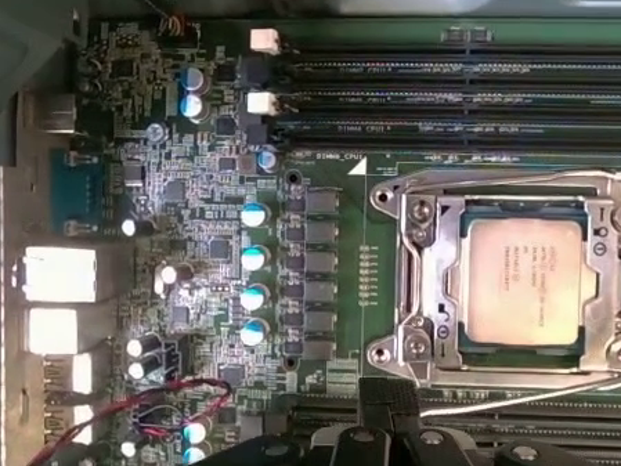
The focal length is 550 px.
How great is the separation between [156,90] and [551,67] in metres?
0.137

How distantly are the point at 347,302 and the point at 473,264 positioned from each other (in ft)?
0.148

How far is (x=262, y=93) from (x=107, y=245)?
0.233 ft

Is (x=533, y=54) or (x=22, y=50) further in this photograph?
(x=533, y=54)

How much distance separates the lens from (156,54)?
19.7 cm

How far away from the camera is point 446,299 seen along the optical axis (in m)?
0.182

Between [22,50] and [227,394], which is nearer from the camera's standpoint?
[22,50]

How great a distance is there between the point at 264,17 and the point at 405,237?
3.59 inches

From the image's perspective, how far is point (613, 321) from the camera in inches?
6.92

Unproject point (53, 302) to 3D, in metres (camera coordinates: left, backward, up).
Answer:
(0.081, -0.176, -0.022)

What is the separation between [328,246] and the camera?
0.189 meters

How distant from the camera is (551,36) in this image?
0.587 feet

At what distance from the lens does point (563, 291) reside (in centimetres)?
17.6

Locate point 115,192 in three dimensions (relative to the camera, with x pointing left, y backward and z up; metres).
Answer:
(0.070, -0.200, 0.014)

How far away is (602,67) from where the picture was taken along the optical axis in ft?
0.581

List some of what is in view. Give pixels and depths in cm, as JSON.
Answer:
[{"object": "green motherboard", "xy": [343, 256], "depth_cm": 19.1}, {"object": "cpu cover", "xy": [433, 277], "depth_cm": 18.3}]

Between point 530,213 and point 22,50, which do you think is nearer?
point 22,50

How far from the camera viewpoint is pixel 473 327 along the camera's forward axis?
181mm
